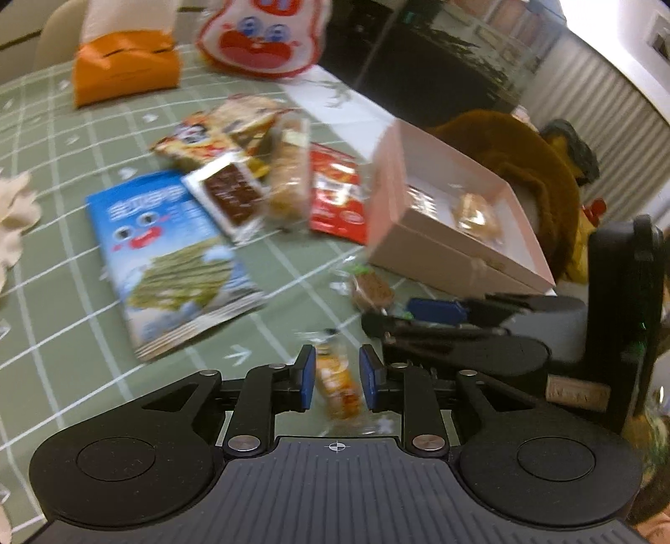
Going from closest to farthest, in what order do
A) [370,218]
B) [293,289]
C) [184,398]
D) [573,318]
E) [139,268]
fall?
[184,398] → [573,318] → [139,268] → [293,289] → [370,218]

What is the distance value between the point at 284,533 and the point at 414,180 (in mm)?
421

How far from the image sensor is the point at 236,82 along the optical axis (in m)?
0.401

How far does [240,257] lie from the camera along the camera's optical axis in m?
0.232

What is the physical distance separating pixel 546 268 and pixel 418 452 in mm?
325

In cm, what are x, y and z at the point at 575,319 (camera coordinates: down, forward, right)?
(2.4, 13.5, 13.3)

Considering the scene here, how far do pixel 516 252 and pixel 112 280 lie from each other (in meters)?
0.425

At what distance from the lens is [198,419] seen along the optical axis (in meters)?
0.069

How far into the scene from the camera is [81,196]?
0.650 feet

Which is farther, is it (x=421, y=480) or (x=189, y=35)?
(x=189, y=35)

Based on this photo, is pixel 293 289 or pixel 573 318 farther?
pixel 293 289

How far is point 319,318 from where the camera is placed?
0.228 meters

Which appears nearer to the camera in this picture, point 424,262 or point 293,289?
point 293,289

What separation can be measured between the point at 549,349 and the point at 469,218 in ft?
0.880

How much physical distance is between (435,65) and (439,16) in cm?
49.3

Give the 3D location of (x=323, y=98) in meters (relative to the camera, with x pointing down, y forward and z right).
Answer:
(-0.303, 0.469, -0.020)

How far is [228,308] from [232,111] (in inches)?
9.23

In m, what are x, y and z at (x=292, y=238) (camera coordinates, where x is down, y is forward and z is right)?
(-0.033, 0.264, -0.036)

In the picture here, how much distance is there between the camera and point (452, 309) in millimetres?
212

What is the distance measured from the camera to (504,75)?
150.9cm

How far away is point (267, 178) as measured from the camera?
278 millimetres

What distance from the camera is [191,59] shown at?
405 mm

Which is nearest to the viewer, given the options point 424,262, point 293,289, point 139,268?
point 139,268
